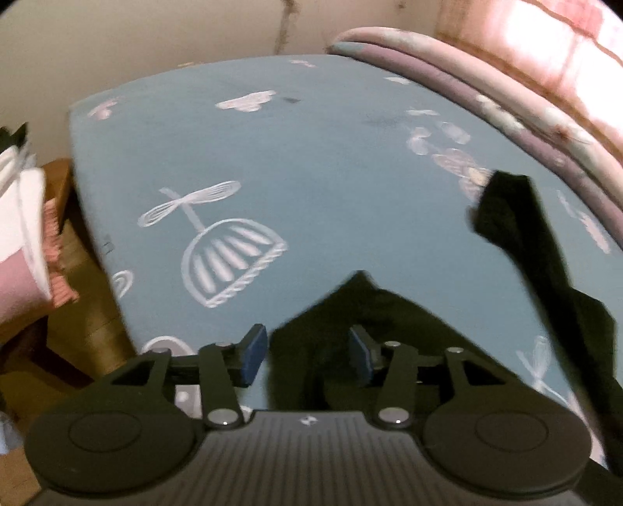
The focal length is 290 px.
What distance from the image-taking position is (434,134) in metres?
0.536

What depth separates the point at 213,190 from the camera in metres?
0.324

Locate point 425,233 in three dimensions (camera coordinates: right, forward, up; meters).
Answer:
(0.145, 0.332, 0.035)

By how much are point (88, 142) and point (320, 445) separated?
547 mm

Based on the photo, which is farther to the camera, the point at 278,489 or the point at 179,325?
the point at 179,325

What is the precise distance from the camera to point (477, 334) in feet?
0.825

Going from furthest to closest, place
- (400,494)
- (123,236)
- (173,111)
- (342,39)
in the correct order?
(342,39), (173,111), (123,236), (400,494)

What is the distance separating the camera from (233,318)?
23.7 centimetres

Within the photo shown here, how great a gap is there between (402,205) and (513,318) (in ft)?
0.662

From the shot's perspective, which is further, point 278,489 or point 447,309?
point 447,309

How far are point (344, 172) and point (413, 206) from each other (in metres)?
0.105

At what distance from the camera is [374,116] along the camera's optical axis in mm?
529

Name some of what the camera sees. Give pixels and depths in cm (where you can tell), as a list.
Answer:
- blue-grey printed bed sheet (273, 156): 38.2 cm
- black trousers (374, 319)

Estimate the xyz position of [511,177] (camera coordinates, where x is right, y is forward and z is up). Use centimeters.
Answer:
(29.4, 32.5, 12.2)

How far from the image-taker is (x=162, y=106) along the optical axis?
0.450 meters

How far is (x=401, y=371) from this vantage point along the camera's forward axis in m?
0.080

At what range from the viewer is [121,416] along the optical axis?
0.169ft

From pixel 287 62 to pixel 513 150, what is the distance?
2.399 ft
